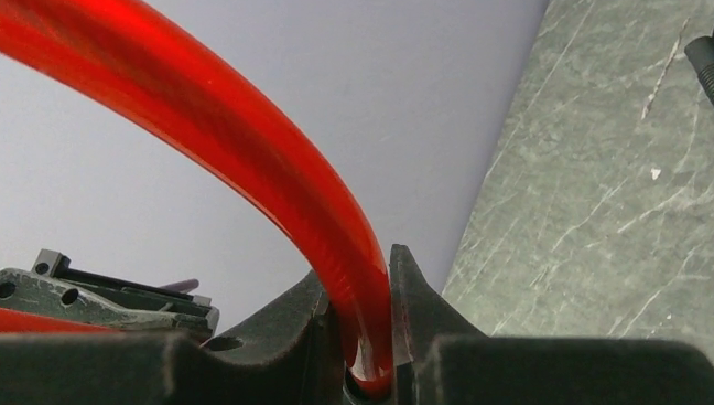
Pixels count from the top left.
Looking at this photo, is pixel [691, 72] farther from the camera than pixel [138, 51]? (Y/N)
Y.
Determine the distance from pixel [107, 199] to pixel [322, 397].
Approximately 73 cm.
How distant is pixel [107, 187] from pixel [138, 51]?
Approximately 73 cm.
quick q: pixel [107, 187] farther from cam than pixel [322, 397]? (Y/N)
Y.
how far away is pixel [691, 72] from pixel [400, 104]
Approximately 40 cm.
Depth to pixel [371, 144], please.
Approximately 75 cm.
